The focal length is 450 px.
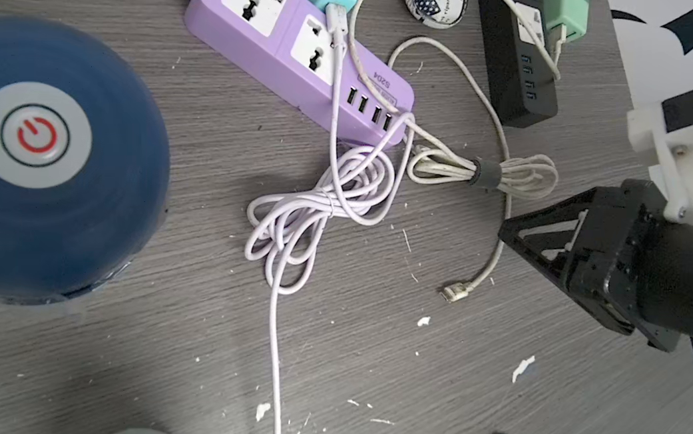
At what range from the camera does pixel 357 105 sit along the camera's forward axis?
0.297 meters

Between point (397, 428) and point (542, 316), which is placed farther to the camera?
point (542, 316)

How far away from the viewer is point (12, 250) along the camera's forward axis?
0.369ft

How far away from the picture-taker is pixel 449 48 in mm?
404

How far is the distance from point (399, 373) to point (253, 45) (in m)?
0.226

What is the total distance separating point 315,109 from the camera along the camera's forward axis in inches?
11.66

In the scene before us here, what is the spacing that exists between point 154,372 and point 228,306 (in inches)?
2.04

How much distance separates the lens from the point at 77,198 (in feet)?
0.398

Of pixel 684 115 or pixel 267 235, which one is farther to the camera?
pixel 684 115

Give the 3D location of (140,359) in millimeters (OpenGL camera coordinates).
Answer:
(-110, -70, -224)

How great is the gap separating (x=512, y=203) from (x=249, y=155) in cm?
25.1

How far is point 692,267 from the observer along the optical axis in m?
0.256

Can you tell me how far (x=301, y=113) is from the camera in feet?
1.003

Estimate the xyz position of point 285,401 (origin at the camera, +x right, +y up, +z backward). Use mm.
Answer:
(-38, -104, -269)

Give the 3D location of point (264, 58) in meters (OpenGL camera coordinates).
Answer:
(-0.051, 0.091, -0.267)

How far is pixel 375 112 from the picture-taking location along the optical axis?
30.9 centimetres

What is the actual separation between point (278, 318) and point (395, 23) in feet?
0.788

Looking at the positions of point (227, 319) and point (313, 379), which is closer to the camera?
point (227, 319)

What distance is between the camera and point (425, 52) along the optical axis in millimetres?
385

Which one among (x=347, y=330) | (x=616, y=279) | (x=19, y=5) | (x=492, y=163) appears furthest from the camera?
(x=492, y=163)

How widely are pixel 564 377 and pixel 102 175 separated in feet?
1.370

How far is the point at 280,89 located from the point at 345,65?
45mm

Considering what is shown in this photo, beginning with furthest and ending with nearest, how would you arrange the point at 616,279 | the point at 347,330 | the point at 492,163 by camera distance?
1. the point at 492,163
2. the point at 347,330
3. the point at 616,279
